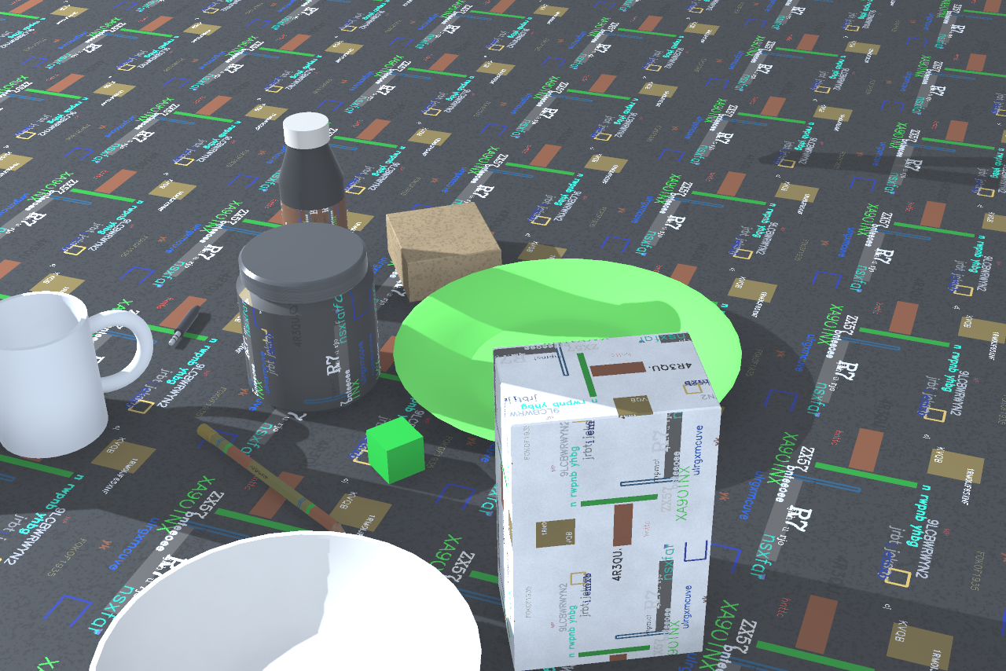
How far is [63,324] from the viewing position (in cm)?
92.4

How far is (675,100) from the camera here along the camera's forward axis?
1.329 metres

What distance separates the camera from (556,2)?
5.055 ft

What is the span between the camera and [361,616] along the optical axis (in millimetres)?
768

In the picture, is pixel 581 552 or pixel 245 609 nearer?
pixel 581 552

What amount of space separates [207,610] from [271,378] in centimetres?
19.6

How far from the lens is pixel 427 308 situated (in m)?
0.998

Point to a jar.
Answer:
[308,317]

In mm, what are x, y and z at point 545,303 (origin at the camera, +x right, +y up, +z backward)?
(29, 22, -1026)

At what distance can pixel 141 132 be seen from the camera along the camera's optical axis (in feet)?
4.237

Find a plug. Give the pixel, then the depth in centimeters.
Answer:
(185, 324), 101.6 centimeters

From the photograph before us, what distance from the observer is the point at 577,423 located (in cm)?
66.8

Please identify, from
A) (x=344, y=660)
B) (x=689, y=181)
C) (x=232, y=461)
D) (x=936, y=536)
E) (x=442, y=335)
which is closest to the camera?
(x=344, y=660)

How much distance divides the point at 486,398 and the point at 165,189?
0.401 m

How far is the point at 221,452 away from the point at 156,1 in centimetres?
80.7

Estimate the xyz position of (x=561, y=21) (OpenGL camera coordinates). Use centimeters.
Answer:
(5.9, 31.6, -149.6)

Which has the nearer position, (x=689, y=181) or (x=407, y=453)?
(x=407, y=453)

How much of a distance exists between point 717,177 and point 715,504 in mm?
415

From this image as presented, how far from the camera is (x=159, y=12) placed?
1.536 m
